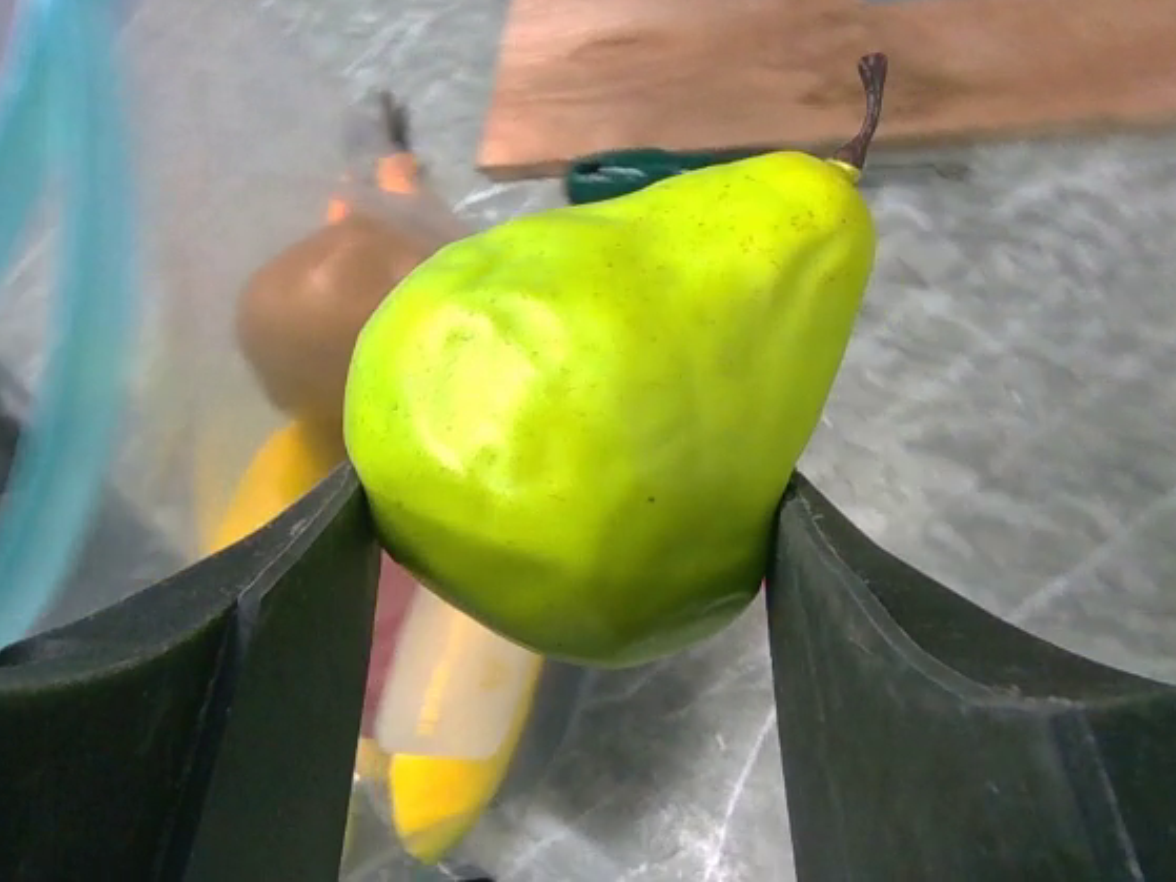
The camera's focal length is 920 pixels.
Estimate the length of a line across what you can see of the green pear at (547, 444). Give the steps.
Actual span ≈ 7.7 cm
Edge pixels: (374, 514), (854, 321)
Span in pixels = √((854 - 374)² + (514 - 321)²) = 517 px
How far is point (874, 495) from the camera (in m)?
0.315
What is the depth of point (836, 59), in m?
0.361
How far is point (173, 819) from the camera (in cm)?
7.5
